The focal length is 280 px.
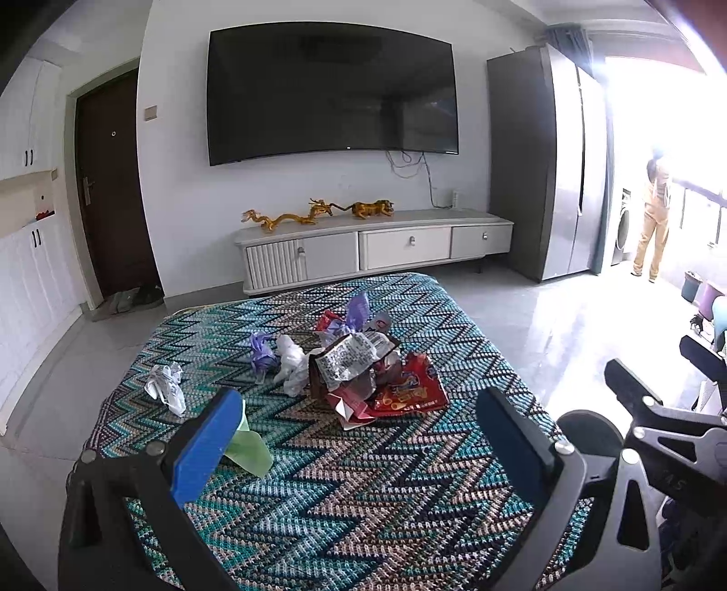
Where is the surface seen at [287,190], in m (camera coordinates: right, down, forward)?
(-0.405, -0.646, 1.441)

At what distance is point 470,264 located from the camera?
1927 mm

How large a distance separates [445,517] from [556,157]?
189.6 centimetres

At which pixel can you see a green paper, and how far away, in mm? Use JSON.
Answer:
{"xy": [247, 447], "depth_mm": 220}

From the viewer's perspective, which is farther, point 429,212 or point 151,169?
point 429,212

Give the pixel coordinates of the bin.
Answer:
(590, 431)

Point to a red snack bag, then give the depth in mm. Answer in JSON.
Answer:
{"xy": [404, 393], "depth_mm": 293}

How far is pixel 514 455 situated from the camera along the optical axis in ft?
0.223

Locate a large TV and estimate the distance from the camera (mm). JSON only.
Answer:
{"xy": [331, 91], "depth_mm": 1214}

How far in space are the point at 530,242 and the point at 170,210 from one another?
7.541 ft

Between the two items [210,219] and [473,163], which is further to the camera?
[473,163]

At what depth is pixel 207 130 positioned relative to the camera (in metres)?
1.100

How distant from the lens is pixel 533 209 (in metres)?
1.544

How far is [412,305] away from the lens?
495 millimetres

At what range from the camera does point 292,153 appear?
52.55 inches

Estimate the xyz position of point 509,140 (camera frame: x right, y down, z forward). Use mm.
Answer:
(1077, -1190, 1544)

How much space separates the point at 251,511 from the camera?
0.182 meters

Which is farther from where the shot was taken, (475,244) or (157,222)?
(475,244)

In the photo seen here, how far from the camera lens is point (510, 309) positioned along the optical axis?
4.508 feet

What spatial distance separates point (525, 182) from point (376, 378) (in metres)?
1.912

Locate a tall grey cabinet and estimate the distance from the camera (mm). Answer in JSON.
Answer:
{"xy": [540, 164], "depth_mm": 1363}

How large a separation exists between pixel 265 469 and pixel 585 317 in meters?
1.779

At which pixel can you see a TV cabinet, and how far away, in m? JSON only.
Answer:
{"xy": [373, 247], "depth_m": 1.489}
